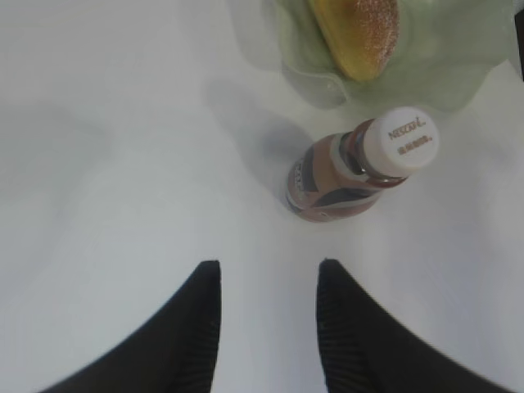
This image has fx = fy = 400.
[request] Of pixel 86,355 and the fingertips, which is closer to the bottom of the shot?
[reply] Pixel 86,355 is nearer the bottom of the shot than the fingertips.
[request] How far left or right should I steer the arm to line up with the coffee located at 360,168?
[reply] Probably 4.9cm right.
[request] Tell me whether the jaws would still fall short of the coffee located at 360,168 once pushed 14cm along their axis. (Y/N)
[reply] N
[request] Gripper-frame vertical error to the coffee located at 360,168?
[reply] Go 0.4cm up.
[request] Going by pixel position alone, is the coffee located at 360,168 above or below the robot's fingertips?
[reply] The coffee located at 360,168 appears above the robot's fingertips in the photo.
